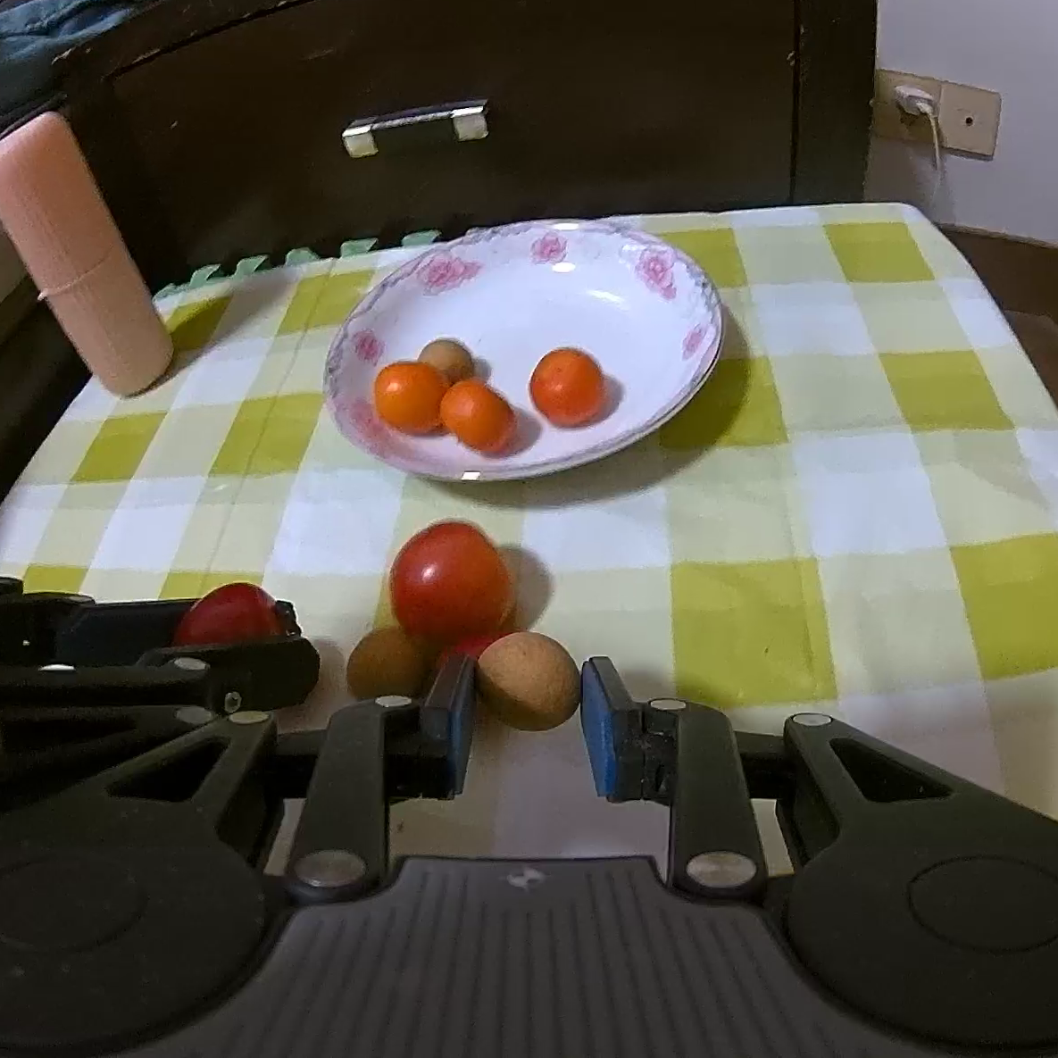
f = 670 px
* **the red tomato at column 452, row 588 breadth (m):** 0.041
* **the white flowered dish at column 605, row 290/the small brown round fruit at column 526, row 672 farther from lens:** white flowered dish
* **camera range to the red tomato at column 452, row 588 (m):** 0.218
